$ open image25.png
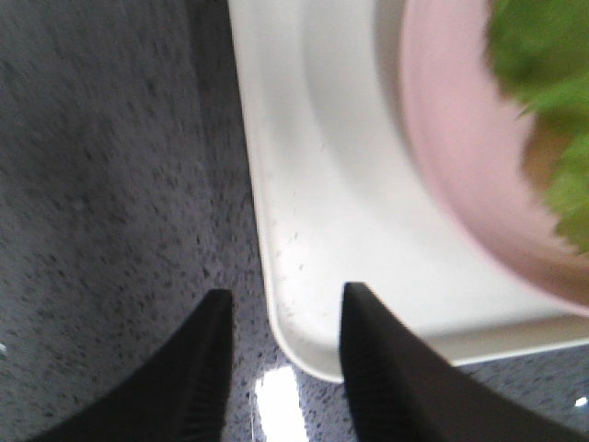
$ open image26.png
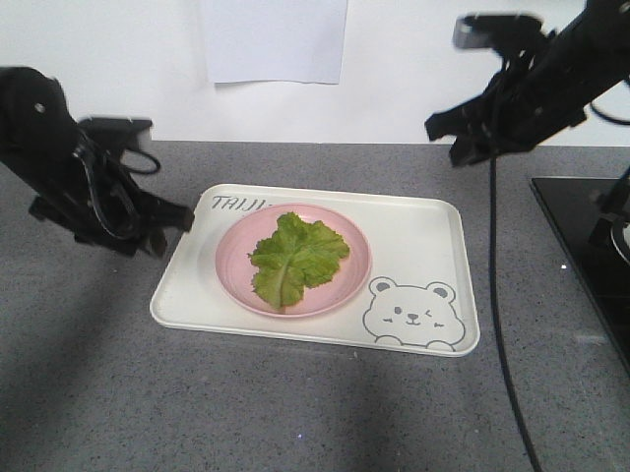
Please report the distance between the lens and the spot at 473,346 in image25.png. The spot at 473,346 in image25.png lies at roughly 0.209 m from the camera.
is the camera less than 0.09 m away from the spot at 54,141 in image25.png No
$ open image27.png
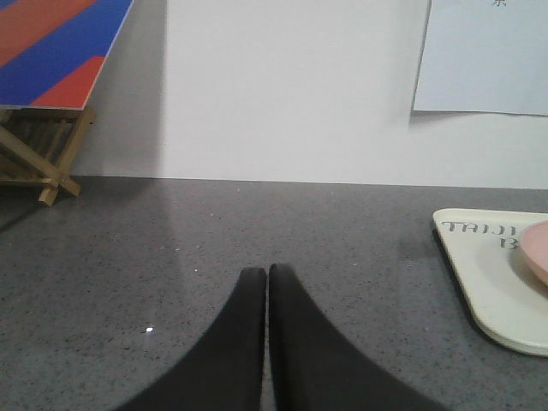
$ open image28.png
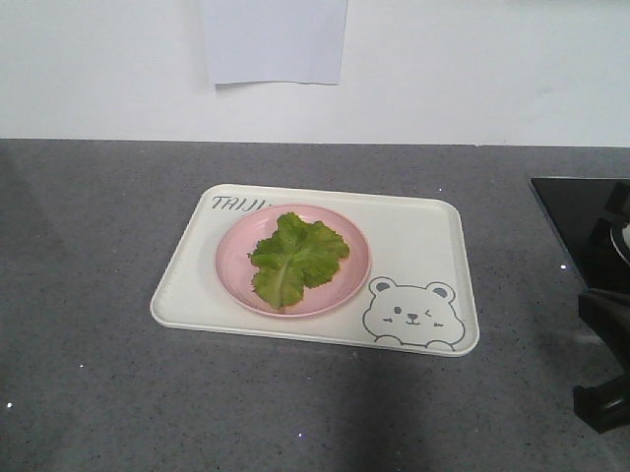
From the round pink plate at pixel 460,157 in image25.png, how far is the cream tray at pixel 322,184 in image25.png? The Euclidean distance from the round pink plate at pixel 460,157 in image25.png to the cream tray at pixel 322,184 in image25.png measures 0.061 m.
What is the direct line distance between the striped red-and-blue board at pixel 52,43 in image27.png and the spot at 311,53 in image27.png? A straight line from the striped red-and-blue board at pixel 52,43 in image27.png to the spot at 311,53 in image27.png would be 0.348 m long.
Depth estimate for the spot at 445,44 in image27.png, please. From where the picture was taken, the spot at 445,44 in image27.png is about 0.597 m away.
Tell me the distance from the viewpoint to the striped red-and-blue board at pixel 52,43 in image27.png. The z-distance from the camera to the striped red-and-blue board at pixel 52,43 in image27.png is 0.507 m.
